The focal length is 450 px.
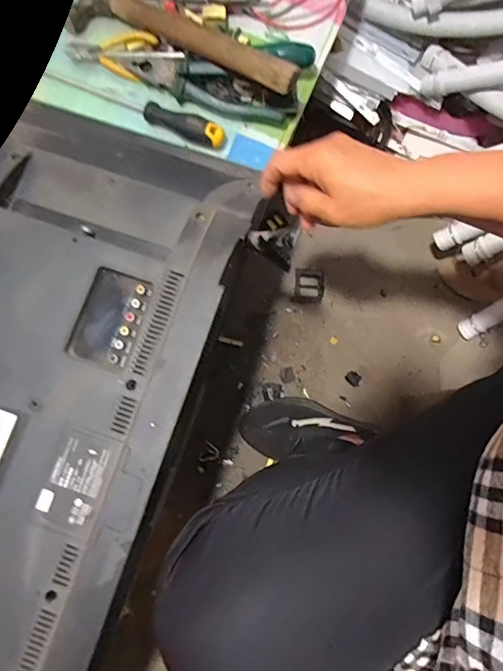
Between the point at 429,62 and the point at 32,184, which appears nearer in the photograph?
the point at 32,184

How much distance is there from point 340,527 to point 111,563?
0.197m

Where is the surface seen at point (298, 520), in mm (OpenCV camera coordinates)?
(34, 135, 324)

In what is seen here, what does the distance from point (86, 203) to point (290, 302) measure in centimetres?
42.1

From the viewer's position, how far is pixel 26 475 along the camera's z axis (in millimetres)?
396

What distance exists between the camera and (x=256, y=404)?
2.480ft

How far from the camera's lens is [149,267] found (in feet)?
1.394

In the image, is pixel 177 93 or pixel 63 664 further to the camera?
pixel 177 93

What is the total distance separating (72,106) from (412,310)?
23.86 inches

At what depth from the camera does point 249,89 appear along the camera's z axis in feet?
1.711

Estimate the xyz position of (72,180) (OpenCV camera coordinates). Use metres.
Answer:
(-0.185, -0.160, 0.460)

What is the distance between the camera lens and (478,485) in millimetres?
249

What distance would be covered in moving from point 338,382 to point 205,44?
53.1 cm

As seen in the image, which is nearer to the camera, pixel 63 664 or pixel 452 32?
pixel 63 664

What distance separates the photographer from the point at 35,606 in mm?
376

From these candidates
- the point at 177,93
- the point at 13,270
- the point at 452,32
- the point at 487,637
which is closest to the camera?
the point at 487,637

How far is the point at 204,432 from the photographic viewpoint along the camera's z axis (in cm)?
101.0

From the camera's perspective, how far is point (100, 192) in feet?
1.504

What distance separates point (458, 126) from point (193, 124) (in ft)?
1.866

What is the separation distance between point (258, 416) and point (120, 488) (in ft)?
1.162

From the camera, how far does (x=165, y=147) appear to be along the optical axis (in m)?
0.506

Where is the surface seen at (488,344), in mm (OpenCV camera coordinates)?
(412, 15, 773)

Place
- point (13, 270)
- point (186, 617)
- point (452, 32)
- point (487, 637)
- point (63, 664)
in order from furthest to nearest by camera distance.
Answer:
point (452, 32) → point (13, 270) → point (63, 664) → point (186, 617) → point (487, 637)
